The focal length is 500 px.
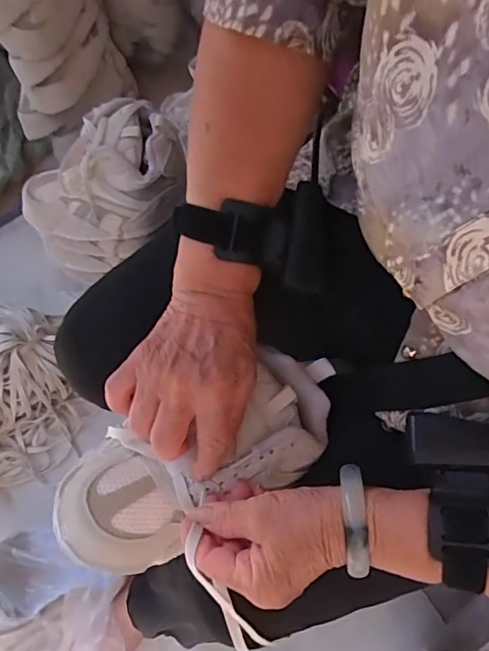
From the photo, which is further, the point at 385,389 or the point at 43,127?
the point at 43,127

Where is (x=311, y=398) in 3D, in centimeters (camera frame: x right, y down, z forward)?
(5.3, 5.9, 39.3)

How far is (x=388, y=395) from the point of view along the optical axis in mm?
342

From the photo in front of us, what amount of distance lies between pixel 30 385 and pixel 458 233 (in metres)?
0.672

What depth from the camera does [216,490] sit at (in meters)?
0.346

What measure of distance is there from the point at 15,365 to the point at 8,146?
0.438m

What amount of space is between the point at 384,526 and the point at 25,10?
774mm

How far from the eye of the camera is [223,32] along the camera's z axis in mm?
284

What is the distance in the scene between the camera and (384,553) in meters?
0.270

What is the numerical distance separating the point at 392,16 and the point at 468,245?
0.097m

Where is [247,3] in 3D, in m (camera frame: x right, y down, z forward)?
(0.002, -0.160, 0.268)

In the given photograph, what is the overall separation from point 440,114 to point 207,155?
14.2 centimetres

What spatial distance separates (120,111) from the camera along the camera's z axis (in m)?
0.563

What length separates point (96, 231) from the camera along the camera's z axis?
0.577 metres

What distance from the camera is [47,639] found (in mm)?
610

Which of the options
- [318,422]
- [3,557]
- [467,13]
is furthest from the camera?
[3,557]

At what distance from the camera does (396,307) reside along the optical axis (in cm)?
31.1

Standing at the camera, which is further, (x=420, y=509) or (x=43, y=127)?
(x=43, y=127)

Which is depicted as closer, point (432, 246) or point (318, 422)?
point (432, 246)

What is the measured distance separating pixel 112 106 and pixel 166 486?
42.7 cm

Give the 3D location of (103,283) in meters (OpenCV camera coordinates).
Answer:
(-0.130, -0.037, 0.462)

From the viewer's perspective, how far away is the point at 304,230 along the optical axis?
338 millimetres

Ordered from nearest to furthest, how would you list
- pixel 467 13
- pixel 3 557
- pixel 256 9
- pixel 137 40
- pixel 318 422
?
pixel 467 13, pixel 256 9, pixel 318 422, pixel 3 557, pixel 137 40
